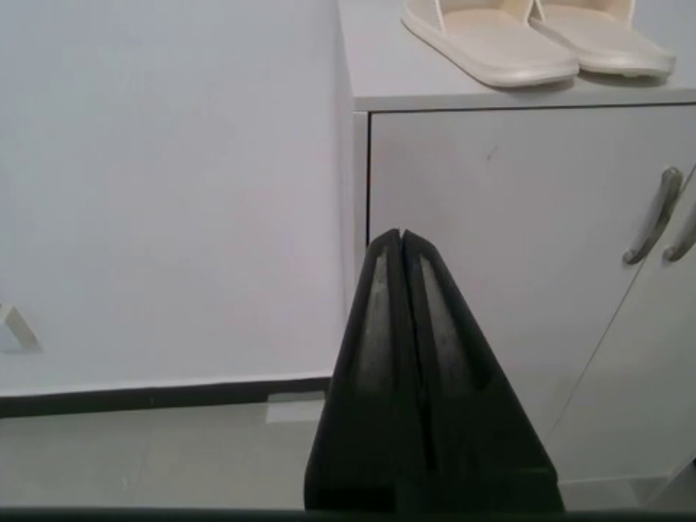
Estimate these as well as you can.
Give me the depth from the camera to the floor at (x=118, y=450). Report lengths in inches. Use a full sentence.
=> Seen from the camera, the floor at (x=118, y=450) lies at a depth of 34.3 inches.
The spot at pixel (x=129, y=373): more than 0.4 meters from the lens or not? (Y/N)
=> Y.
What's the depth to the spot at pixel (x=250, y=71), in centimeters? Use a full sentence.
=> From the lens, the spot at pixel (x=250, y=71) is about 53.9 centimeters away.
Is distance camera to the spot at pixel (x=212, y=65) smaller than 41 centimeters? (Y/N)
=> N.
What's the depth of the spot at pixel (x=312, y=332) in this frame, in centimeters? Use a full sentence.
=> Seen from the camera, the spot at pixel (x=312, y=332) lies at a depth of 82.7 centimeters.
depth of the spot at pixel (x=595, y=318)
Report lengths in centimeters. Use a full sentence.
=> In camera coordinates, the spot at pixel (x=595, y=318) has a depth of 44.1 centimeters.
